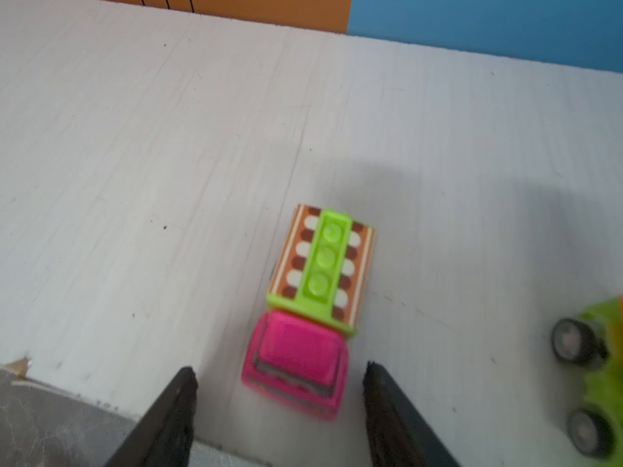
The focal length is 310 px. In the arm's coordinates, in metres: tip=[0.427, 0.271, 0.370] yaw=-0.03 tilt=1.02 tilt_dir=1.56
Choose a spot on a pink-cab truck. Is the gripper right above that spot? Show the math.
Pink-cab truck: pixel (308, 314)
Where the gripper would land: (277, 381)
Offset right in the picture ≈ 0.010 m
Offset up in the picture ≈ 0.012 m
Picture right, in the arm's axes = (cos(yaw), sin(yaw)) = (cos(-0.03), sin(-0.03)) = (1.000, -0.030)
Picture up, in the arm's axes = (-sin(yaw), cos(yaw)) = (0.030, 1.000)
Move = offset right × picture right + offset up × picture up = 0.010 × (1.000, -0.030) + 0.012 × (0.030, 1.000) = (0.010, 0.012) m
Goal = tip + move = (0.427, 0.271) + (0.010, 0.012) = (0.437, 0.283) m
Distance to move = √(0.010² + 0.012²) = 0.016 m
Lined up (within 0.02 m)? 0.016 < 0.02, so yes
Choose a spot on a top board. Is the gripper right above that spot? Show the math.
Top board: pixel (87, 150)
Where the gripper would land: (277, 381)
Offset right in the picture ≈ -0.090 m
Offset up in the picture ≈ 0.092 m
Picture right, in the arm's axes = (cos(yaw), sin(yaw)) = (cos(-0.03), sin(-0.03)) = (1.000, -0.030)
Picture up, in the arm's axes = (-sin(yaw), cos(yaw)) = (0.030, 1.000)
Move = offset right × picture right + offset up × picture up = -0.090 × (1.000, -0.030) + 0.092 × (0.030, 1.000) = (-0.087, 0.095) m
Goal = tip + move = (0.427, 0.271) + (-0.087, 0.095) = (0.340, 0.366) m
Distance to move = √((-0.087)² + 0.095²) = 0.129 m
Lined up (within 0.02 m)? 0.129 ≥ 0.02, so no
